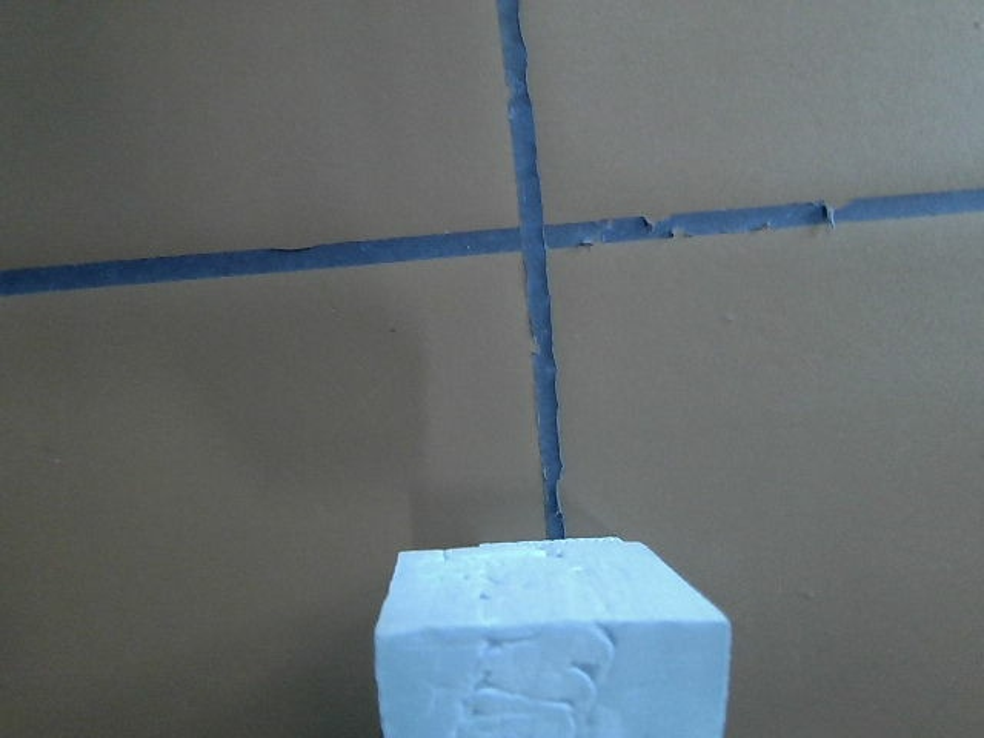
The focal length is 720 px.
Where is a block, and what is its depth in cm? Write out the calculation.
Location: (575, 637)
Edge pixels: (375, 638), (729, 638)
Apparent span = 729 - 375 = 354 px
True span ≈ 8.3 cm
Distance from the camera = focal length × true span / apparent span = 720 × 8.3 / 354 = 16.9 cm
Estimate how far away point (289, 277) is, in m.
0.29
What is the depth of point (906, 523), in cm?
31.5
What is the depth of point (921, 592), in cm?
31.7
